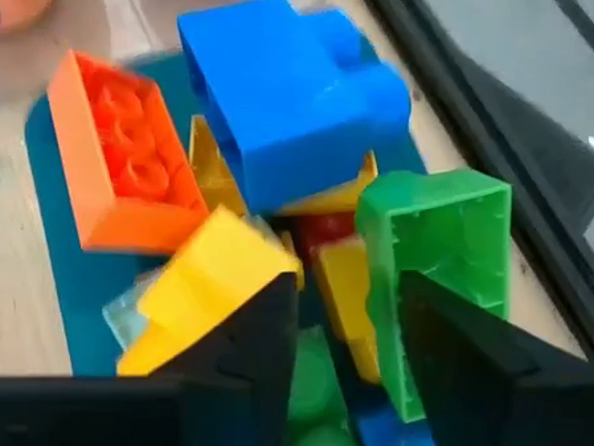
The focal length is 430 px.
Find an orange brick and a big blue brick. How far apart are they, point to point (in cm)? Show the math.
Orange brick: pixel (125, 152), depth ≈ 12.5 cm
Big blue brick: pixel (283, 93), depth ≈ 11.9 cm
Difference across the image ≈ 4.9 cm
Depth difference = 12.5 − 11.9 = 0.6 cm
Total distance = √(difference across the image² + depth difference²) = √(4.9² + 0.6²) = 4.9 cm
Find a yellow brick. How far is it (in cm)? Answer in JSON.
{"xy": [204, 285], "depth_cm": 11.8}
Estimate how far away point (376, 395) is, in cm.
13.9
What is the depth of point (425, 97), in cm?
23.2
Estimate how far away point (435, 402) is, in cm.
8.1
